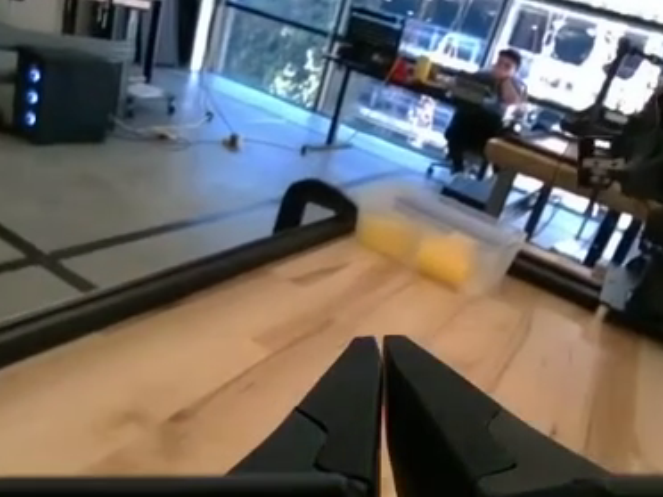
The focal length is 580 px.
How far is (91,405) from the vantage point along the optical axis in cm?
33.3

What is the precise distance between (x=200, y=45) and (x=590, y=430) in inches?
213.83

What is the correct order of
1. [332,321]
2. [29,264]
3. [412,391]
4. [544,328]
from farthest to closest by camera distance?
[29,264]
[544,328]
[332,321]
[412,391]

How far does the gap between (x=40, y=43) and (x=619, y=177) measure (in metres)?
3.308

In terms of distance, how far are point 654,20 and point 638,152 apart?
13.432 ft

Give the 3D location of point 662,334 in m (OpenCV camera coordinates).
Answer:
(0.388, 0.101, 0.675)

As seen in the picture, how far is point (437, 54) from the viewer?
456.6 cm

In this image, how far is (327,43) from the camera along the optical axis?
4936mm

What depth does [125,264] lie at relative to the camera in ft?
7.199

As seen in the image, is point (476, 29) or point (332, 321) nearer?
point (332, 321)

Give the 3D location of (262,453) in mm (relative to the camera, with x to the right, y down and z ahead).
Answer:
(-8, 23, 63)

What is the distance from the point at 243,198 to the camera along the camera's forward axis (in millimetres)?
3203

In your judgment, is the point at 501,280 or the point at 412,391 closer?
the point at 412,391

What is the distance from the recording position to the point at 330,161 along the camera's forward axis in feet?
14.439

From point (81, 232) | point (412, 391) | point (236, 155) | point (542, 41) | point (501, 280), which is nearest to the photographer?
point (412, 391)

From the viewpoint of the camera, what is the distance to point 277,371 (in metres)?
0.418

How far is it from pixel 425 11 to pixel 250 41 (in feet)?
5.354

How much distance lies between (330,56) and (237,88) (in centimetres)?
129.2

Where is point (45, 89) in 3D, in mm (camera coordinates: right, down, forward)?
(-1503, -832, 3025)

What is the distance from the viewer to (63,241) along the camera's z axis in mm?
2241

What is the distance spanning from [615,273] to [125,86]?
3.373 metres

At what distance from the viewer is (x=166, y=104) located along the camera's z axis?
4458mm

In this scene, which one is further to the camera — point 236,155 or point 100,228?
point 236,155
